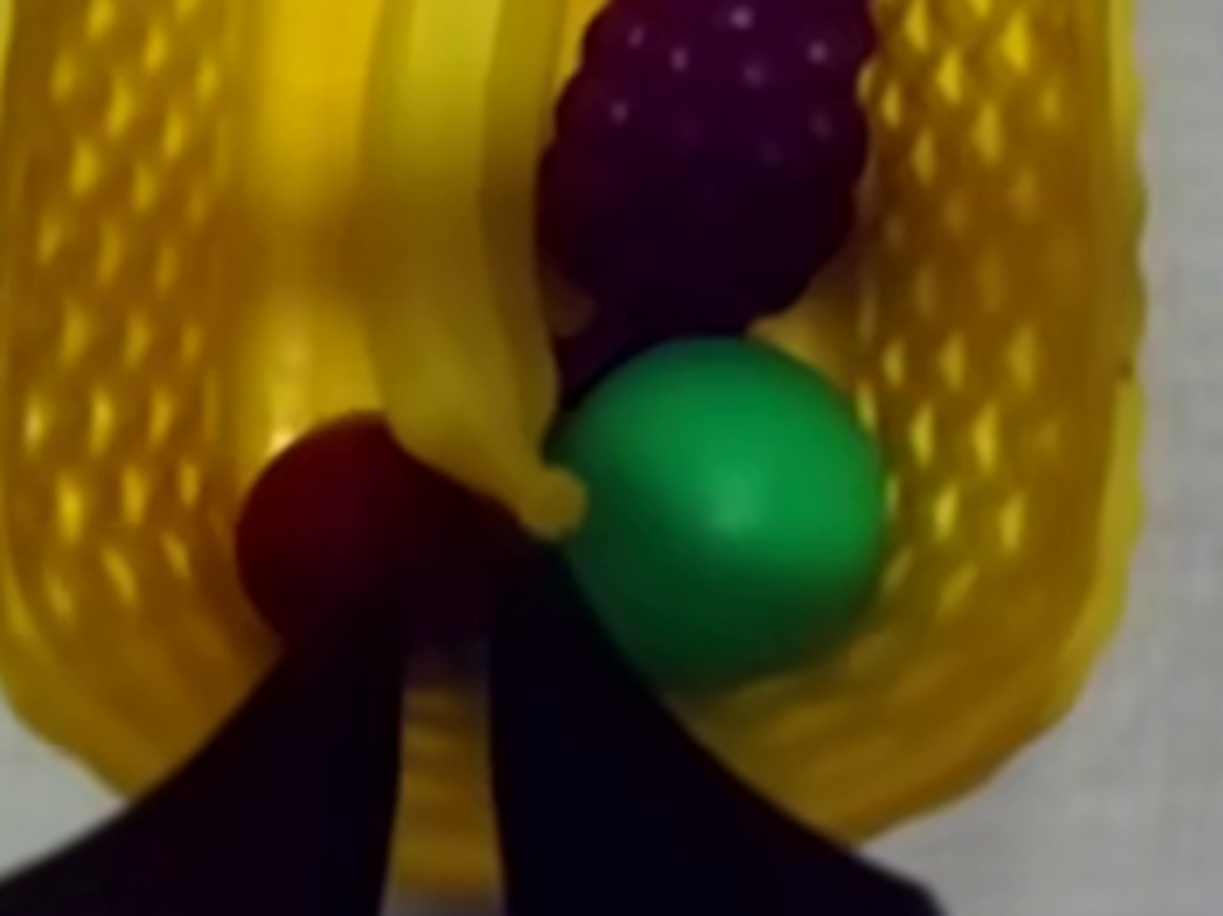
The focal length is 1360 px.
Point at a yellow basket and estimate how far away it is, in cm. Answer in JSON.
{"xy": [40, 154], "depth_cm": 21.4}
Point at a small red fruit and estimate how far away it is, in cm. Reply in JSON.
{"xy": [332, 520], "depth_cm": 25.9}
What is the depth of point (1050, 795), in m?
0.282
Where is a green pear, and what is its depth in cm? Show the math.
Location: (719, 503)
Opposite edges: (671, 346), (779, 670)
Apparent size = √((779 - 671)² + (670 - 346)²) = 342 px
Real size ≈ 6.3 cm
Depth = focal length · real size / apparent size = 1360 · 6.3 / 342 = 25.1 cm
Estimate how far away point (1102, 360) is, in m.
0.197
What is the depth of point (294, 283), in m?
0.297
